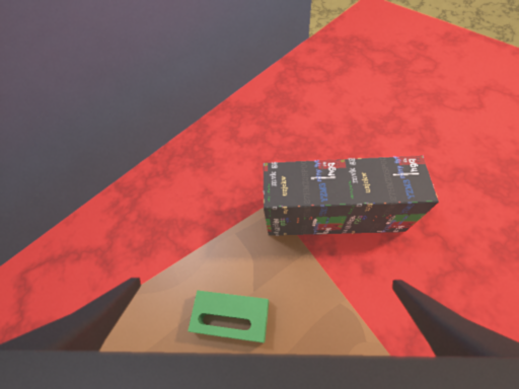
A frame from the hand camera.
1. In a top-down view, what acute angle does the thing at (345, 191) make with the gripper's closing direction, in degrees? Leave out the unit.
0
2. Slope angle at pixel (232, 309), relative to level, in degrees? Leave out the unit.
0
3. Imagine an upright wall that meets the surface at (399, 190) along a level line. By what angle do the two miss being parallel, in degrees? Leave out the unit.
90
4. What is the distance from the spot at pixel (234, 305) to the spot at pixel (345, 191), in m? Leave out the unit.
0.15
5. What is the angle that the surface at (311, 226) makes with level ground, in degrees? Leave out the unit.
90
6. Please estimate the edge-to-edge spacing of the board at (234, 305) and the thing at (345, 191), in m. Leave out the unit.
0.07
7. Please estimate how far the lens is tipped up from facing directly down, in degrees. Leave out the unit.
29
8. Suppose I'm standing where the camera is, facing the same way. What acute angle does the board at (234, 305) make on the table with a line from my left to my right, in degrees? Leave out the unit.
7
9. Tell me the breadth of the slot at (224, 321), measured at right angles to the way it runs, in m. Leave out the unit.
0.01
